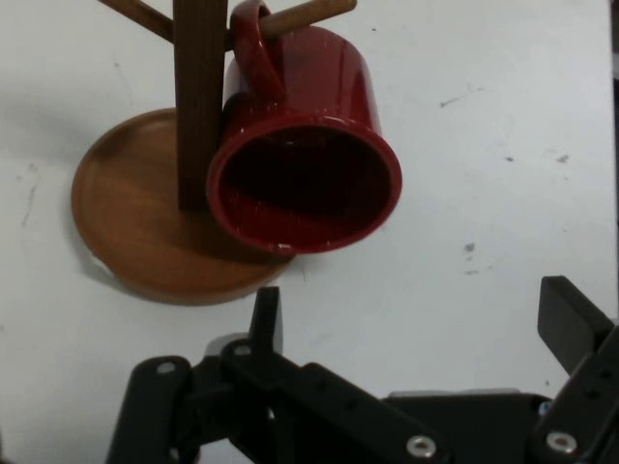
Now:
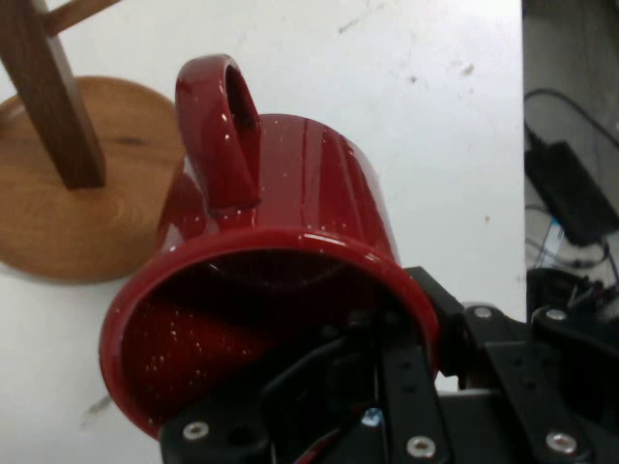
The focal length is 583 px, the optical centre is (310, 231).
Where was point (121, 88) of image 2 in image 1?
hidden
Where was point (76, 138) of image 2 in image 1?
[210, 157]
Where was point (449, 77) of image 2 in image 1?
[545, 162]
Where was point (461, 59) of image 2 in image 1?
[557, 149]
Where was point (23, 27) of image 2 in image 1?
[209, 37]
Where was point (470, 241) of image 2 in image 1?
hidden
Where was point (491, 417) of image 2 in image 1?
on the gripper
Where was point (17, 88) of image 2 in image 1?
[179, 97]
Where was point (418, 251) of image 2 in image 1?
[513, 324]
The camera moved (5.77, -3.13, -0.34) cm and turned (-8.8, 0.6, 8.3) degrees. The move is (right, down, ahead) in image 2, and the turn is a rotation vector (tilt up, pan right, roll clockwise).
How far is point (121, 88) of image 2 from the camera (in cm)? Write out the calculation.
In image 1: hidden, so can't triangulate
Estimated depth: about 40.2 cm
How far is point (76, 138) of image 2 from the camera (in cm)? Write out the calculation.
In image 1: (210, 157)
Lens distortion: small
Without the rotation = (210, 157) rotated by (8.8, -0.6, -8.3) degrees = (184, 80)
Shift in x = 184 - 76 = 108 px
Pixels from centre = 184 - 310 = -126 px
Depth = (focal length * move right - pixels from centre * move ahead) / shift = (583 * 5.77 - (-126) * (-0.34)) / 108 = (3363.91 - 42.84) / 108 = 3321.07 / 108 = 30.8 cm
